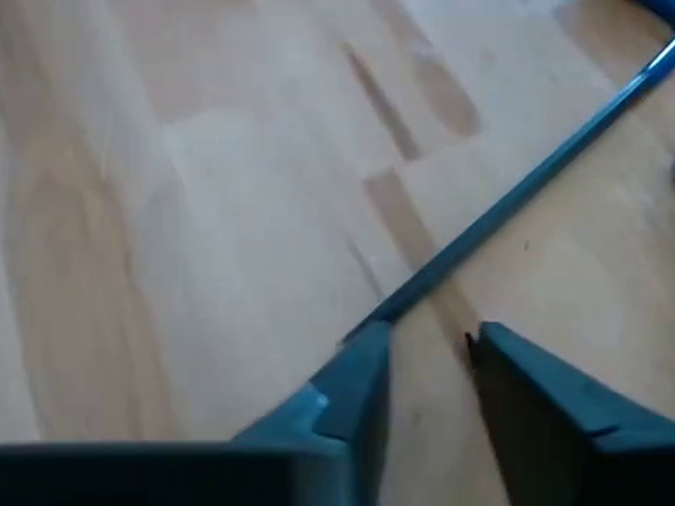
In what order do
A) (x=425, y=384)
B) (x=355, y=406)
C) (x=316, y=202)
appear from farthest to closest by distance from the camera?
(x=316, y=202) > (x=425, y=384) > (x=355, y=406)

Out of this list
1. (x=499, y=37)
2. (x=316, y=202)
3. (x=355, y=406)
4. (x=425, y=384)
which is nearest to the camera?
(x=355, y=406)

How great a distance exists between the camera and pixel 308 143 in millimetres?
136

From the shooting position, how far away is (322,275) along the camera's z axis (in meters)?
0.120

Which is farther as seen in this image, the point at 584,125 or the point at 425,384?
the point at 584,125

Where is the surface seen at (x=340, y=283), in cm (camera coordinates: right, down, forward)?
(0.1, 0.8, 11.9)

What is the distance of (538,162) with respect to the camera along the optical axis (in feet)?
0.425

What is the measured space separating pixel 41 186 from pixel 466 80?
12.3 cm

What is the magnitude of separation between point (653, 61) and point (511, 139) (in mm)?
58

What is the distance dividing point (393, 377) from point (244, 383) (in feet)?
0.110

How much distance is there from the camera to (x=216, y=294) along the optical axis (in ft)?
0.392

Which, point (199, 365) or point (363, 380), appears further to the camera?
point (199, 365)

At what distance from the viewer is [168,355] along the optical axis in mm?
114

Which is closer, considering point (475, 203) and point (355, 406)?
point (355, 406)

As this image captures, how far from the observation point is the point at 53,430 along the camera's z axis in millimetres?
109

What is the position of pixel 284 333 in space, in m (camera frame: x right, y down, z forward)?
(-0.012, 0.019, 0.114)

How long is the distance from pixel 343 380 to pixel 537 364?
0.033 meters

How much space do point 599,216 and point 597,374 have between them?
43 millimetres

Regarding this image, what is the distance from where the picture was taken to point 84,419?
10.9 centimetres

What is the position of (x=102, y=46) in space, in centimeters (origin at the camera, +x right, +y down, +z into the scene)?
(-7.1, -6.3, 15.5)

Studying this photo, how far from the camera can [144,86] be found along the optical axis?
0.484 ft

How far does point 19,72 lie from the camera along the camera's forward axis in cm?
15.2

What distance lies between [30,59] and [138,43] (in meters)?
0.031
